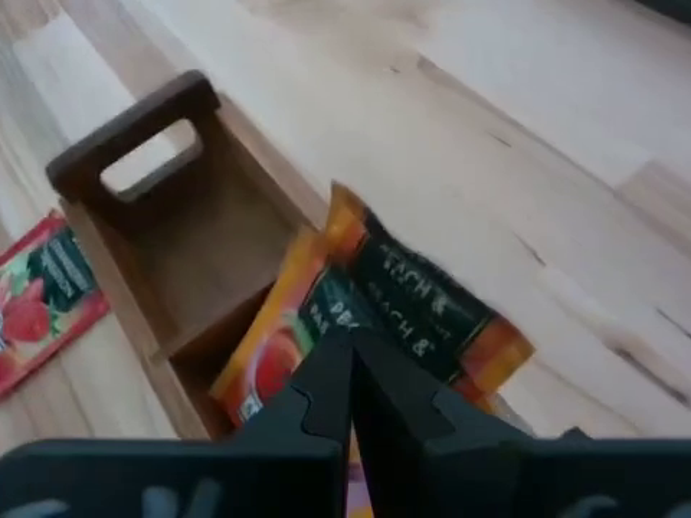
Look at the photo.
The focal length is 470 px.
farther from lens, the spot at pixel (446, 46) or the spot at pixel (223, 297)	spot at pixel (446, 46)
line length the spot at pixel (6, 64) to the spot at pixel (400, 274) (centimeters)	32
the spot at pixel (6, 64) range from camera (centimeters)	29
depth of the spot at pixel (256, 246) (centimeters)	20
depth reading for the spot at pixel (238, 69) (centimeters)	26
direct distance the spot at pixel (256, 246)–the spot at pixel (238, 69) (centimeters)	12
